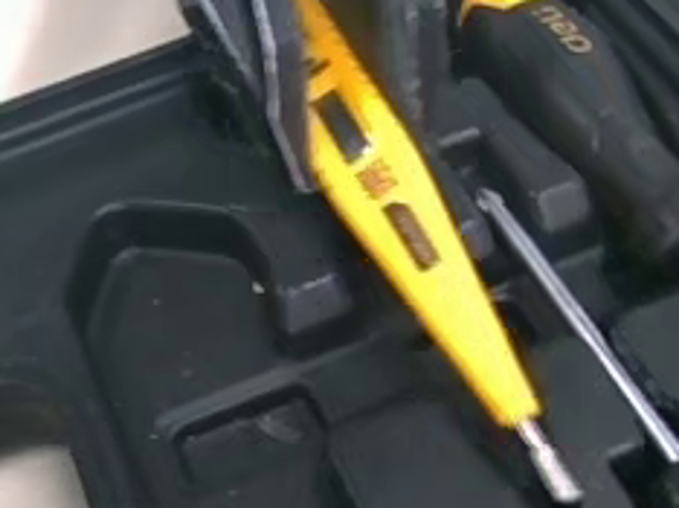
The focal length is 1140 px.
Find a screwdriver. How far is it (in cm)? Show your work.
Pixel: (367, 164)
Endpoints: (382, 269), (453, 225)
Size in the image = √((453 - 382)² + (269 - 225)²) = 84 px
Actual size ≈ 1.6 cm
Distance from the camera = focal length × actual size / size in the image = 1140 × 1.6 / 84 = 21.7 cm
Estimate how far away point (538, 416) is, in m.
0.194
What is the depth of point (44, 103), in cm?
25.3
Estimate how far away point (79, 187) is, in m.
0.244
